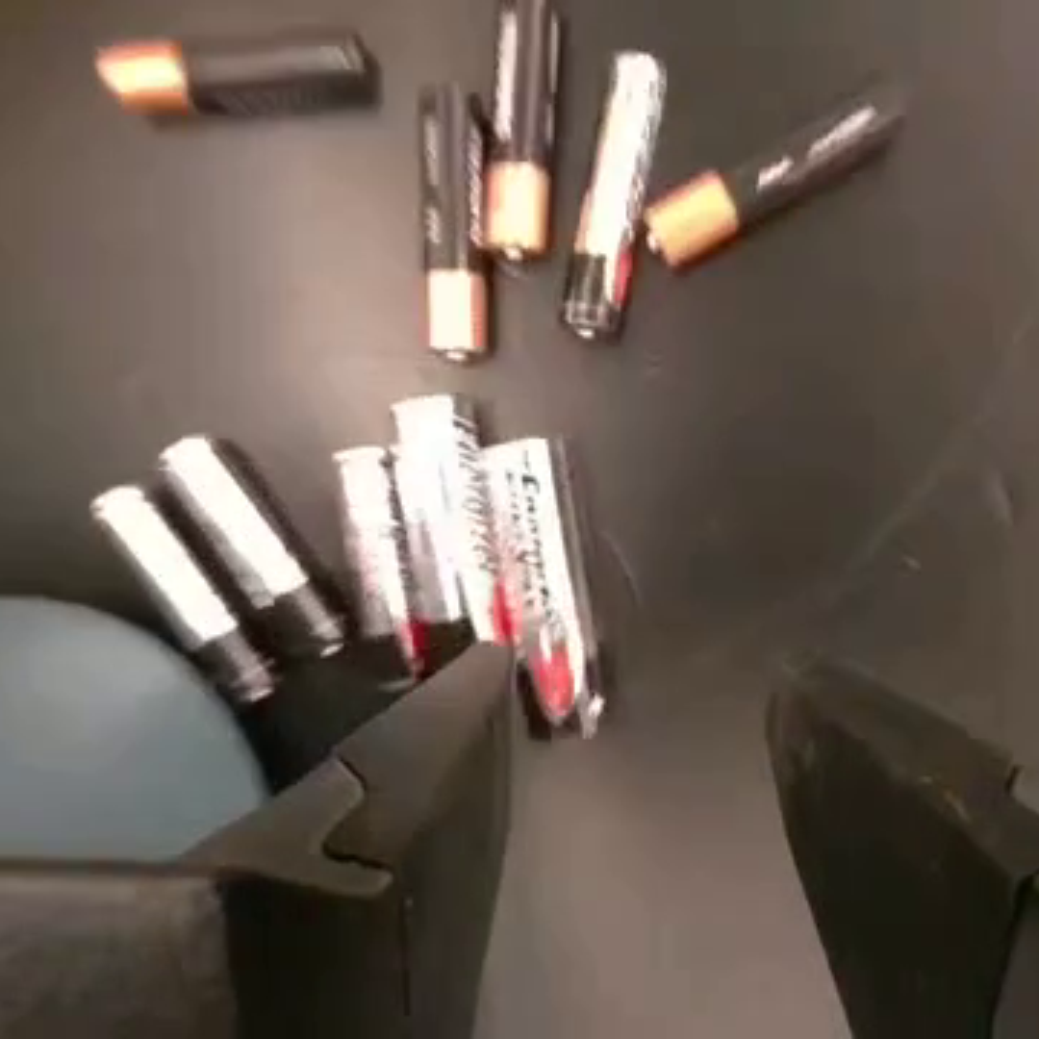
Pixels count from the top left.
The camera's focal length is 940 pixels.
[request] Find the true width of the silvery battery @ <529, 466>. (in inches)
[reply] 0.5 inches.
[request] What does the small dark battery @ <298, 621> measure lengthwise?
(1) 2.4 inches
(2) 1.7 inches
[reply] 2
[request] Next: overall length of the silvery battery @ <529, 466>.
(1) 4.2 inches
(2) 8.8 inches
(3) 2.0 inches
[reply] 3
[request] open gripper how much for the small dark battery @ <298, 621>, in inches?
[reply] 0.5 inches.
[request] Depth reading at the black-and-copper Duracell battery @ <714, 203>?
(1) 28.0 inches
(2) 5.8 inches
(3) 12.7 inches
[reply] 2
